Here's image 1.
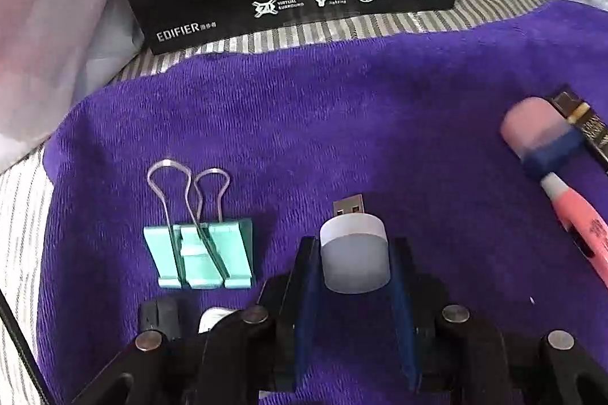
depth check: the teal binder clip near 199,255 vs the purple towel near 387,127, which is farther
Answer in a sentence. Out of the teal binder clip near 199,255 and the purple towel near 387,127, the one further from the camera is the purple towel.
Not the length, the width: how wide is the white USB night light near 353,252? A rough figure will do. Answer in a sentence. The span of the white USB night light near 353,252 from edge to edge is 23 mm.
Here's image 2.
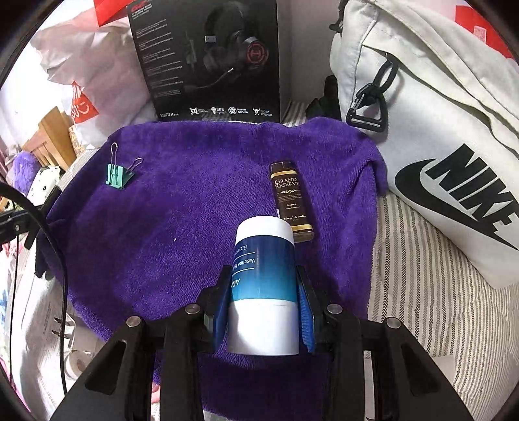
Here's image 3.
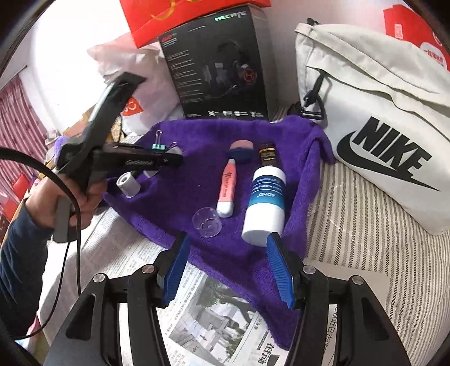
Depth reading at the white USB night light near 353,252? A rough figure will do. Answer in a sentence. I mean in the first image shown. The white USB night light near 353,252 is at a depth of 111 mm.
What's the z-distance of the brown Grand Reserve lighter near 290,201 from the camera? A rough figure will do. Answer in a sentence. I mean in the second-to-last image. From where the picture was taken, the brown Grand Reserve lighter near 290,201 is about 150 mm away.
